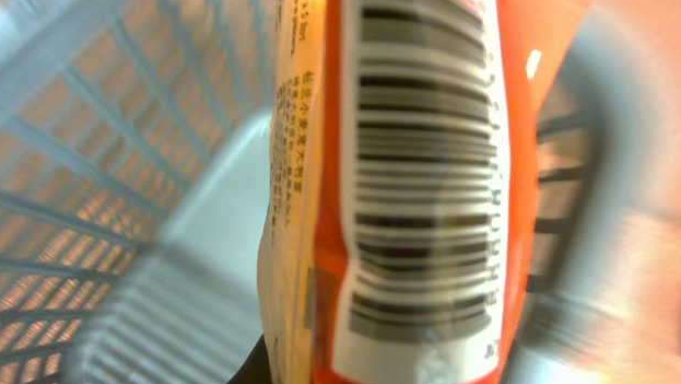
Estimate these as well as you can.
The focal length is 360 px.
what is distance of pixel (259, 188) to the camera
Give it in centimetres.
The depth is 39.1 centimetres.
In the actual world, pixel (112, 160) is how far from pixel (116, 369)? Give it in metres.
It comes to 0.212 metres.
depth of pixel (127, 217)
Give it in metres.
The depth is 0.296 metres.
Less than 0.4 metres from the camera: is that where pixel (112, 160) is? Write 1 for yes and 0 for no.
1
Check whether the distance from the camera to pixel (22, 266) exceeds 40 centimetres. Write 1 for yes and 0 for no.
0
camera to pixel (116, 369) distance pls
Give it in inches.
13.0 inches or so.
